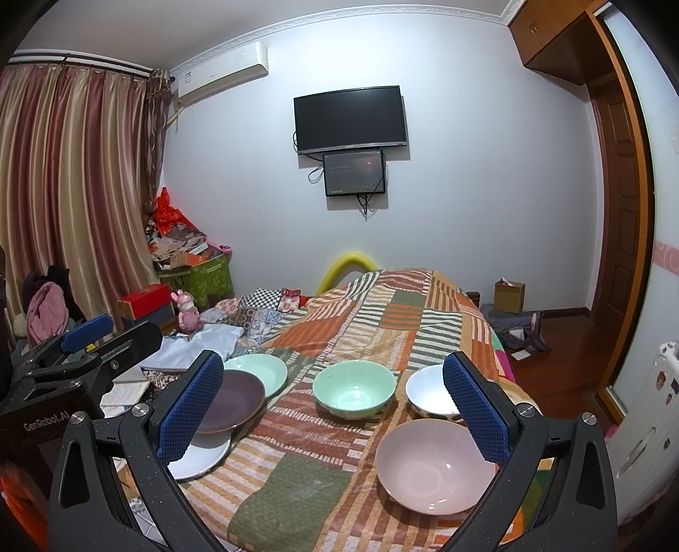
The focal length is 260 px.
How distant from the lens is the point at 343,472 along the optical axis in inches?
11.23

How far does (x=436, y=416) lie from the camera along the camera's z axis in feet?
1.107

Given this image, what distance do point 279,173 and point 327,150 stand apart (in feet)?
1.291

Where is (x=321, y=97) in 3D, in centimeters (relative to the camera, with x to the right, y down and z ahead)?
(-7.2, -123.0, 143.2)

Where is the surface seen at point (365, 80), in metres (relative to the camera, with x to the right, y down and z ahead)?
(0.227, -1.370, 1.394)

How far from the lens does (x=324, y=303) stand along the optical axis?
3.040 feet

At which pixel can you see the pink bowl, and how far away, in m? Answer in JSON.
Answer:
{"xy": [433, 465], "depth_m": 0.274}

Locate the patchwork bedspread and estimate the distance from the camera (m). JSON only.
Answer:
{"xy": [340, 446], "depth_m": 0.328}

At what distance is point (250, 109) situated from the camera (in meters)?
1.613

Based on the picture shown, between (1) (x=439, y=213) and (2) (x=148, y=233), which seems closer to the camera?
(1) (x=439, y=213)

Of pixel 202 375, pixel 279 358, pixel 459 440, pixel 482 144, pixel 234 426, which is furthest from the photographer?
pixel 482 144

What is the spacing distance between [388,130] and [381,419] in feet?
5.238

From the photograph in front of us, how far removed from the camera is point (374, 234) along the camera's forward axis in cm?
173.1

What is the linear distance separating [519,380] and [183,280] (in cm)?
220.5

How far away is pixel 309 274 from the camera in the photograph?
1919mm

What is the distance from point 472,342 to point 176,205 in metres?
2.396

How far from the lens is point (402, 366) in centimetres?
57.7

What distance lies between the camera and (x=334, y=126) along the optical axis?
1484mm

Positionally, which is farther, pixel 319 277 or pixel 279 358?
pixel 319 277
